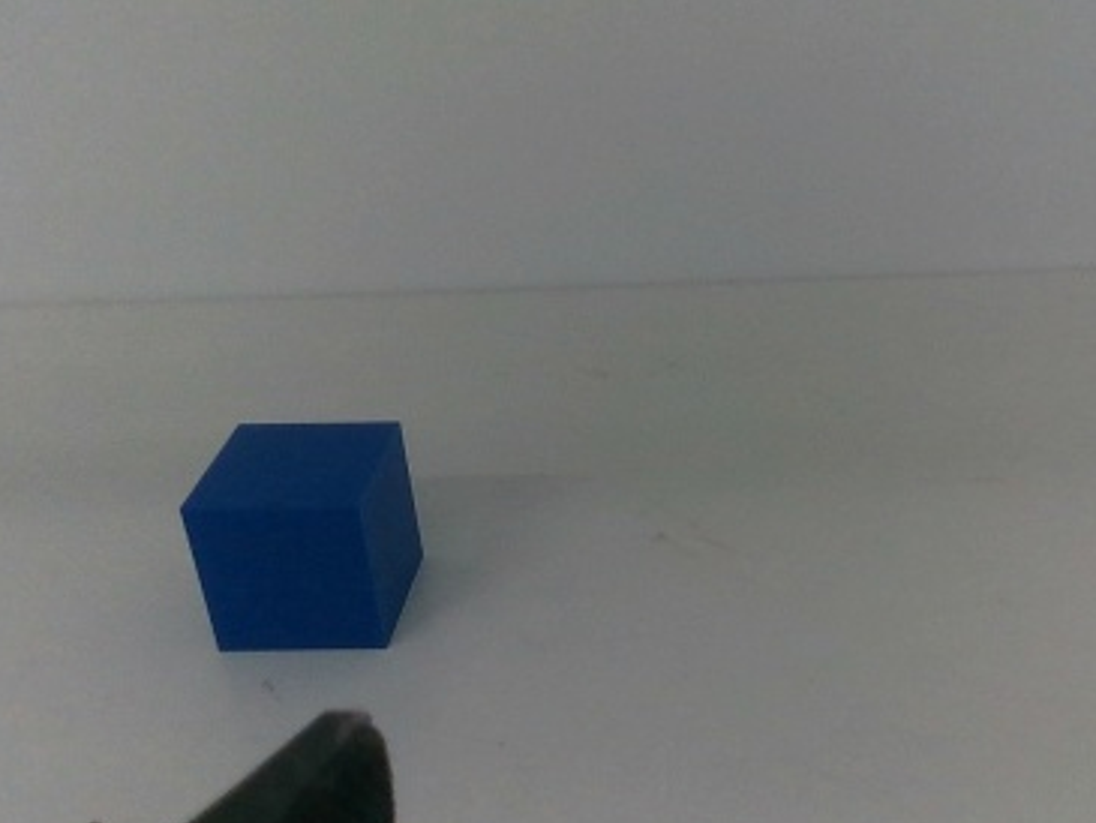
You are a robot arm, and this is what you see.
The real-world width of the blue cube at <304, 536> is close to 7 cm.
